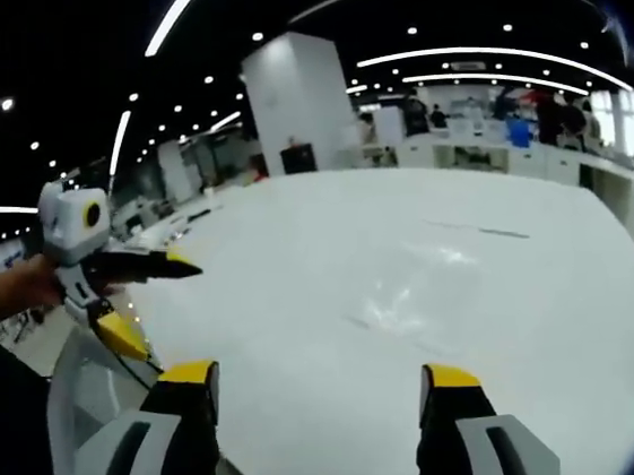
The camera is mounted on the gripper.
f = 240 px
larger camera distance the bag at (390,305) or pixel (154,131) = pixel (154,131)
